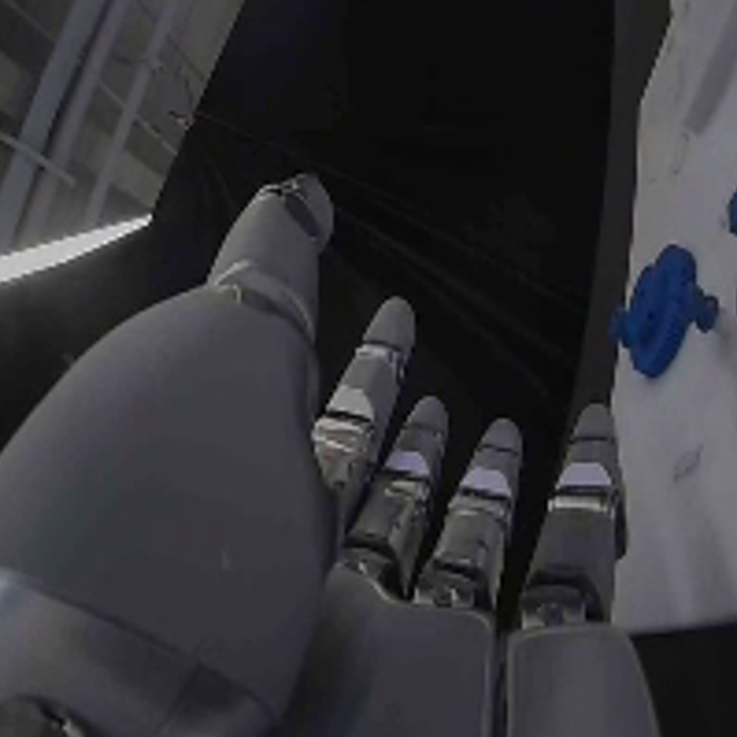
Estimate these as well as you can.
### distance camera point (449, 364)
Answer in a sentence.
Its depth is about 1.09 meters.

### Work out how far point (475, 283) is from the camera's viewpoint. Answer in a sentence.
The camera is 1.13 meters from point (475, 283).

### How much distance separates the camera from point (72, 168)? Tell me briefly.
Maybe 2.15 meters.

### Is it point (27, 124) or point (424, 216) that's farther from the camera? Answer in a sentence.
Point (27, 124), it's more distant.

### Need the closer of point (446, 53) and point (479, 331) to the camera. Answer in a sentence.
It's point (479, 331).

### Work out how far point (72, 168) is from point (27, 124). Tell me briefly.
Estimated: 0.31 meters.

